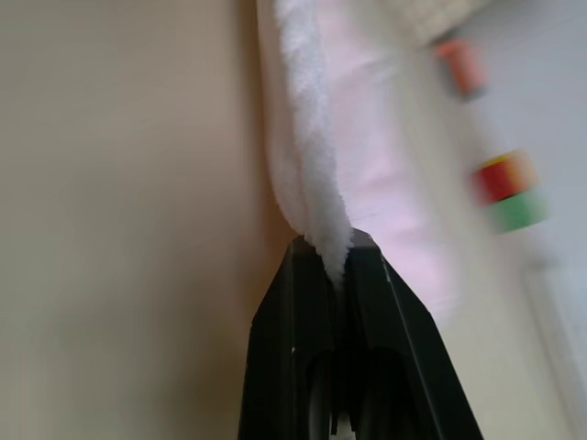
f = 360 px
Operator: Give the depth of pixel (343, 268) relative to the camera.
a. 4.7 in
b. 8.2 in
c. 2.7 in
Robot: c
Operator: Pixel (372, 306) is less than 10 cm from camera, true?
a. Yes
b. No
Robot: a
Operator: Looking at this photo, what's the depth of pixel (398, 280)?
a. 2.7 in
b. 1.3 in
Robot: a
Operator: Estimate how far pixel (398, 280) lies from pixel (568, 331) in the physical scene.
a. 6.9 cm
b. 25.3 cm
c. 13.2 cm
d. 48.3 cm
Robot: d
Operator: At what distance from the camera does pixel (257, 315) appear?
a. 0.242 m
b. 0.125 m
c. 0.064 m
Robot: c
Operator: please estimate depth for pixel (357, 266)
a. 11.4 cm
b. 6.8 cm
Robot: b
